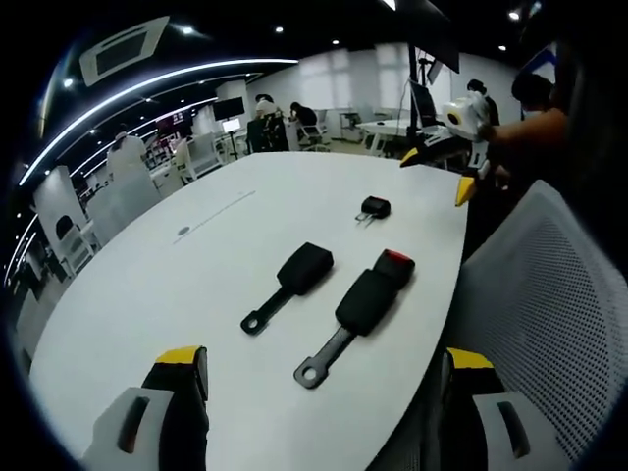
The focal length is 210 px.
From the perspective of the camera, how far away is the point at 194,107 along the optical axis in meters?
4.203

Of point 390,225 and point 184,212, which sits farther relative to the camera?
point 184,212

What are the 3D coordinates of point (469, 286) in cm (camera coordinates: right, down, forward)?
(20.1, 5.1, 23.1)

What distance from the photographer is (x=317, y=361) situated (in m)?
0.200

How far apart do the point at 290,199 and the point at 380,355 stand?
40.9 centimetres

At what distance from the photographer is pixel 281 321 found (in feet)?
0.816

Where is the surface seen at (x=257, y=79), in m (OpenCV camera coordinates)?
(-1.925, -4.980, 4.374)

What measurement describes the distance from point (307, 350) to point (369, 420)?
106mm

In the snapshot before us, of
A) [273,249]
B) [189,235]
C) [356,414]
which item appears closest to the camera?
[356,414]

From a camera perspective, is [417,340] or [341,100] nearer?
[417,340]

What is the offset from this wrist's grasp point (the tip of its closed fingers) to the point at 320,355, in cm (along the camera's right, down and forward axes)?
(-0.6, 5.8, 9.0)

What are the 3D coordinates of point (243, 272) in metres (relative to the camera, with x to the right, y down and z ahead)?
(-0.130, 0.038, 0.323)

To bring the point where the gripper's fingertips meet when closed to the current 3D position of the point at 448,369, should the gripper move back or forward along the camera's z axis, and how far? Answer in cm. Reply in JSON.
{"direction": "back", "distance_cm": 4.2}

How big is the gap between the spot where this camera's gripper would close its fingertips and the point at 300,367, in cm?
10.8

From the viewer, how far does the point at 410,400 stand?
155 mm

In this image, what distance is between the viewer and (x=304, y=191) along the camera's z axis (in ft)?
1.729

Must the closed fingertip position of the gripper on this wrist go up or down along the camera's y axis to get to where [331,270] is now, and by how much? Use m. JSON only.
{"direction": "up", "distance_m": 0.027}

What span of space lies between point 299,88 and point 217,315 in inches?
216.78

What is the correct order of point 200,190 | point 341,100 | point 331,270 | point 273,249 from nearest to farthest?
point 331,270 → point 273,249 → point 200,190 → point 341,100

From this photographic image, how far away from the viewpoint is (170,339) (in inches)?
8.89

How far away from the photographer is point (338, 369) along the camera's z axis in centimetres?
19.5

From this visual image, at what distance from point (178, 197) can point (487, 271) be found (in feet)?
3.162

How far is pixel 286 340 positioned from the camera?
0.748 ft

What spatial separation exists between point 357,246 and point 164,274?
1.279 feet

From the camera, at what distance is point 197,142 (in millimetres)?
2244

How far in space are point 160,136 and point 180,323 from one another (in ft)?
21.632

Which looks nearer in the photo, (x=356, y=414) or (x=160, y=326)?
(x=356, y=414)
